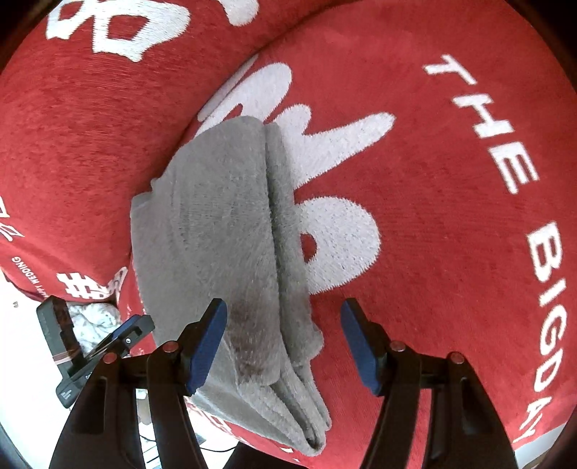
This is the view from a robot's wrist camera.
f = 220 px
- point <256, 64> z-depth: 16 centimetres
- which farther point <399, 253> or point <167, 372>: Point <399, 253>
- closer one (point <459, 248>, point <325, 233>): Point <459, 248>
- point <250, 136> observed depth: 13 centimetres
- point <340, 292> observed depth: 13 centimetres
